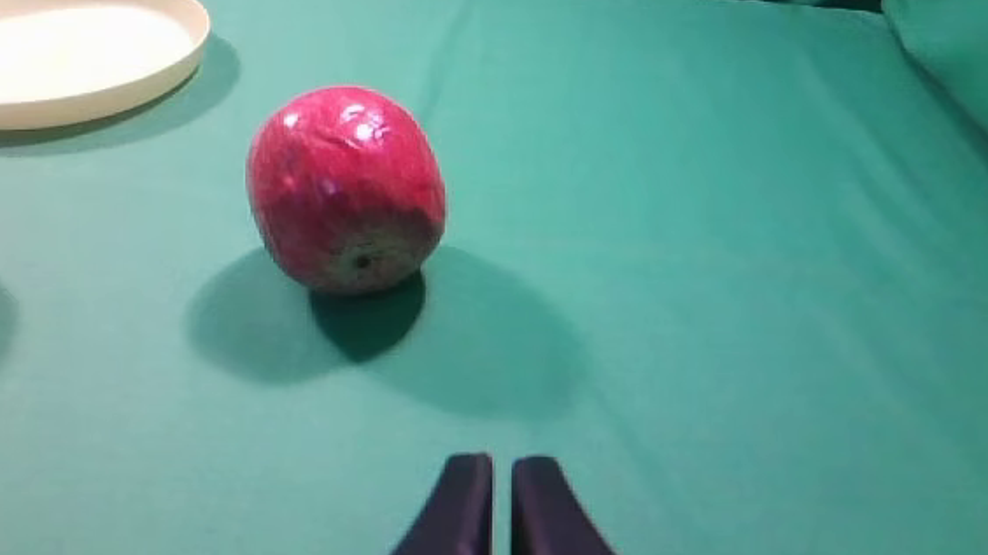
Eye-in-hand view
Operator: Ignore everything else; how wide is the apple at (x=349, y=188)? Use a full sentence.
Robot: The apple at (x=349, y=188) is approximately 0.07 metres in width.
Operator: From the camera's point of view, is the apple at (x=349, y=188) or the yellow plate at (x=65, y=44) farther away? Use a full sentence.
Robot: Of the yellow plate at (x=65, y=44) and the apple at (x=349, y=188), the more distant from the viewpoint is the yellow plate.
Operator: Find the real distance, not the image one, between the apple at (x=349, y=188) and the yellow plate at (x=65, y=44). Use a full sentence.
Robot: The vector from the apple at (x=349, y=188) to the yellow plate at (x=65, y=44) has a length of 0.34 metres.
